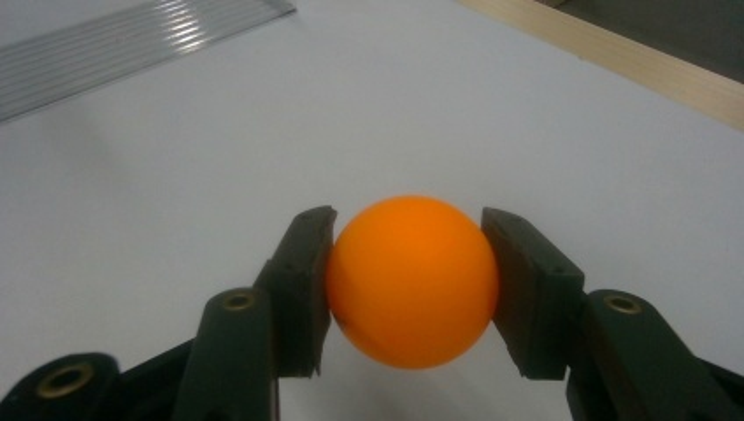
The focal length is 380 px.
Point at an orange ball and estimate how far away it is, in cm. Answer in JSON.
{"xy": [411, 276], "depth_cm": 7.1}
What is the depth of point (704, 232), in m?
0.18
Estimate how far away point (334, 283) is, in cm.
7.9
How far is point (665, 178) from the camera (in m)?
0.20
